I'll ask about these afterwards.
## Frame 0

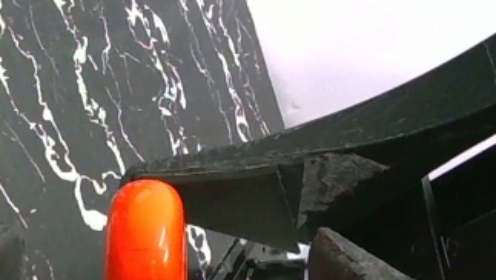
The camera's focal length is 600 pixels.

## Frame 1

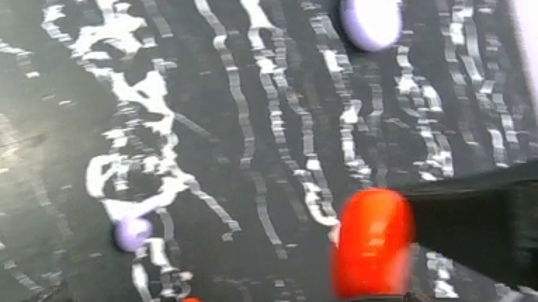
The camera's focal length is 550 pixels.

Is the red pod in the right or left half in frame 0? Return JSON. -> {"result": "left"}
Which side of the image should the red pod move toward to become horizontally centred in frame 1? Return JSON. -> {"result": "left"}
